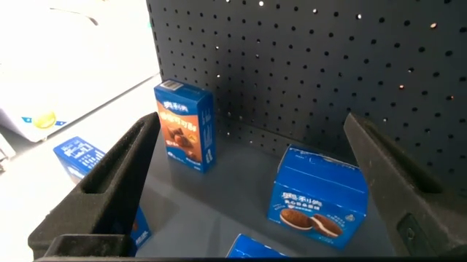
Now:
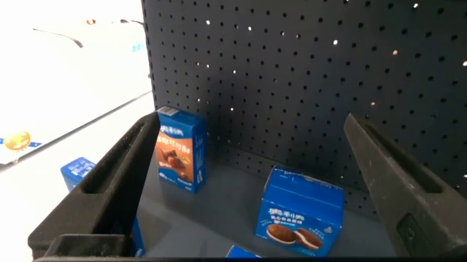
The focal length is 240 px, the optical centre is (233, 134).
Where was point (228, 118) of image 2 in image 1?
[238, 93]
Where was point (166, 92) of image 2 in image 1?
[173, 65]
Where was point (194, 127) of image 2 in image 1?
[199, 103]
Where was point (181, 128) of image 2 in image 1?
[185, 104]
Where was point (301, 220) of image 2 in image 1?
[319, 206]
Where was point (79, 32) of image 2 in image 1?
[93, 9]
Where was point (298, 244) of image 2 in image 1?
[314, 230]
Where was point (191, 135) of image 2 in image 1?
[196, 111]
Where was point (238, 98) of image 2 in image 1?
[249, 70]
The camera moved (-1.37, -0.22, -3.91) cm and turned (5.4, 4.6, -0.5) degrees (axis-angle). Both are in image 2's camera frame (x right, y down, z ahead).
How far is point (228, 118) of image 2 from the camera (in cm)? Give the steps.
Match in image 1: (238, 93)
Lens distortion: small
With the camera's turn undone = (238, 93) rotated by (-5.4, -4.6, 0.5) degrees = (219, 116)
Parallax in x = 219 - 228 = -9 px, too small to triangulate
Depth ≈ 47.5 cm
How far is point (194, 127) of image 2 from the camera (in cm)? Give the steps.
Match in image 1: (199, 103)
Lens distortion: small
With the camera's turn undone = (199, 103) rotated by (-5.4, -4.6, 0.5) degrees = (180, 125)
Parallax in x = 180 - 194 = -14 px
Pixels from centre = 180 - 233 = -53 px
Depth = (focal length * move right - pixels from centre * move ahead) / parallax = (240 * (-1.37) - (-53) * (-3.91)) / (-14) = (-328.8 - 207.23) / (-14) = -536.03 / (-14) = 38.3 cm
